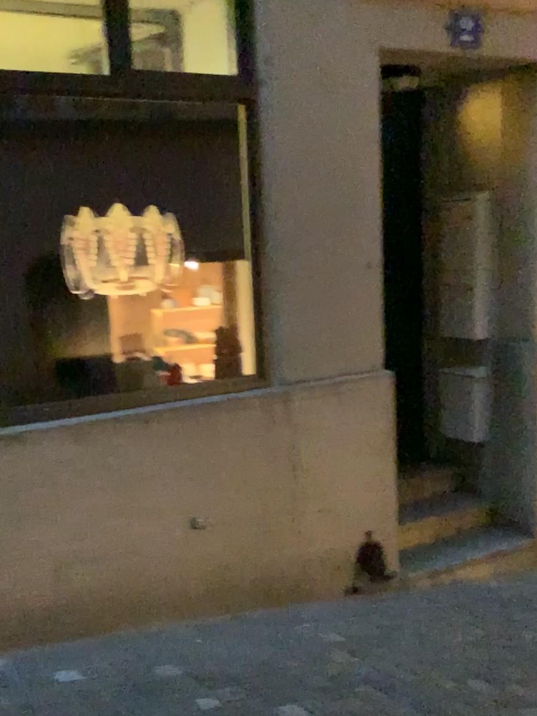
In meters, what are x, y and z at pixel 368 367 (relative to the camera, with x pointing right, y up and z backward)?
(0.45, -0.04, -4.34)

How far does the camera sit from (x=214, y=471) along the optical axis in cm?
394

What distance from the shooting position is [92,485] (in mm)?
3633

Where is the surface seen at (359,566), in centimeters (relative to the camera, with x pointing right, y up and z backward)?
(42, -97, -440)

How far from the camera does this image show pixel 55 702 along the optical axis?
120 inches

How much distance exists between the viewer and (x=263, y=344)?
4.06 meters

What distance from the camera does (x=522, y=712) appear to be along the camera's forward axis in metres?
3.25

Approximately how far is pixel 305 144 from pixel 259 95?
0.92 feet

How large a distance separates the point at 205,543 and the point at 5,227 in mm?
1492

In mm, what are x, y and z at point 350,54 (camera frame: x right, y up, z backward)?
(346, 1277, -4151)

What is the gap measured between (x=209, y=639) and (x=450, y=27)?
2.90 m

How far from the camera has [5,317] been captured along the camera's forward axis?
3456 mm

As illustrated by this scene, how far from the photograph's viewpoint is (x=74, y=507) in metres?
3.60

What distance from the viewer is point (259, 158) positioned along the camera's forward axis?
13.1ft

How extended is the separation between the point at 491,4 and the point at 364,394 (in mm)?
1913

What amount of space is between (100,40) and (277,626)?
94.3 inches

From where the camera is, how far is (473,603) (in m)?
4.38
